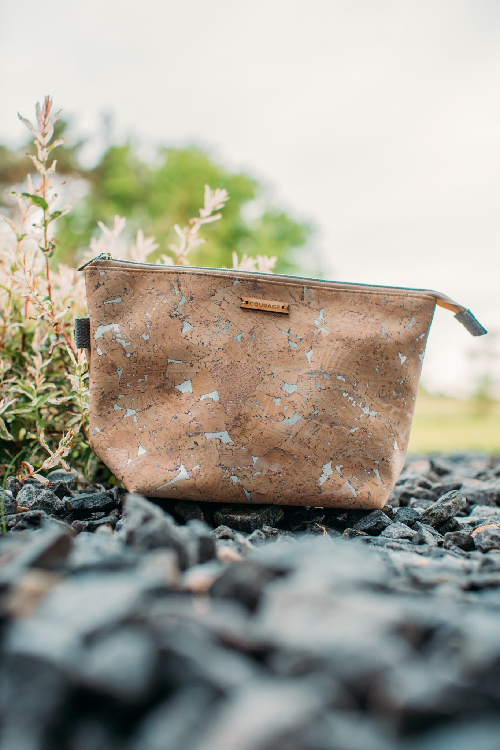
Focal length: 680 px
Could you tell me how long the zipper tape is in the real world? [cm] 32.3 centimetres
How long does the zipper teeth measure from end to end? [cm] 28.2 centimetres
Tell me the actual length of the wooden brand label. [cm] 3.7 centimetres
Ranking the cork cosmetic bag and the dark rock at column 121, row 665 by distance from the camera, which comes out farther? The cork cosmetic bag
